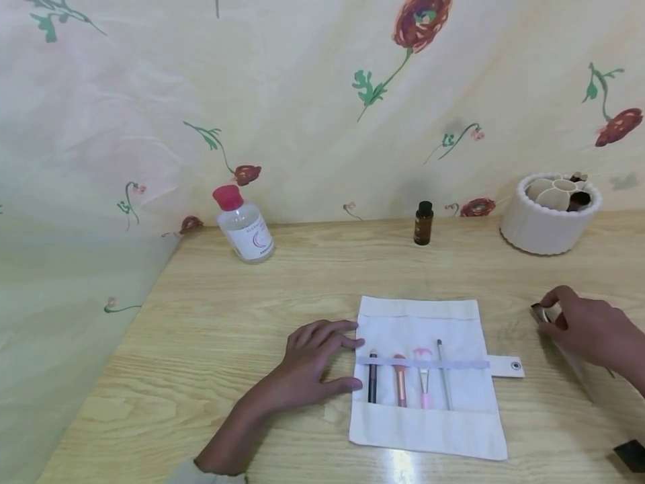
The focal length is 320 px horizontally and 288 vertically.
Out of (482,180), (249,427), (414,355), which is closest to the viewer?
(249,427)

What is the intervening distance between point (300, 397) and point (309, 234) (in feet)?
1.217

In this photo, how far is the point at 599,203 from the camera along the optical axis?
46.9cm

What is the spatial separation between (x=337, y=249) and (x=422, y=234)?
0.564 feet

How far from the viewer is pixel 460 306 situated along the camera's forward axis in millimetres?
497

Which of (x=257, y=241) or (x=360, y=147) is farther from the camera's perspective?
(x=257, y=241)

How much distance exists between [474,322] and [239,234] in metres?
0.427

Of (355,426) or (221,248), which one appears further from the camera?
(221,248)

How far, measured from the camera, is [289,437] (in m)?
0.421

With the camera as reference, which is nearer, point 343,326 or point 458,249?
point 343,326

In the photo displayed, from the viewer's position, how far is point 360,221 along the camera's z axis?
69.1 cm

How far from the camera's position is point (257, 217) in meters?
0.593

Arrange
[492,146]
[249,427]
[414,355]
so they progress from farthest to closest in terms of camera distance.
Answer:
[492,146] > [414,355] > [249,427]

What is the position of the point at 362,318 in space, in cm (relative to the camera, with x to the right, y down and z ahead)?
(6.6, 13.9, 51.7)

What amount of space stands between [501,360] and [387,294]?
0.199m

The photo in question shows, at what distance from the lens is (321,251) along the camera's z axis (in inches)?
25.63

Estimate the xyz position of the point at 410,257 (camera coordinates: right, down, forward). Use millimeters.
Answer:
(168, 33, 597)

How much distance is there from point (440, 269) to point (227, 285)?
405 mm

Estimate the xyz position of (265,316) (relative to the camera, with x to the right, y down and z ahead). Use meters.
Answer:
(-0.098, 0.145, 0.565)

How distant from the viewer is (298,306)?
0.564 meters

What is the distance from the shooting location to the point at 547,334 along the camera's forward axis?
41.8 centimetres

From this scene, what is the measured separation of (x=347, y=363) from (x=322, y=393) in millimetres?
68

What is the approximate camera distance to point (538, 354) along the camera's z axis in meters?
0.434
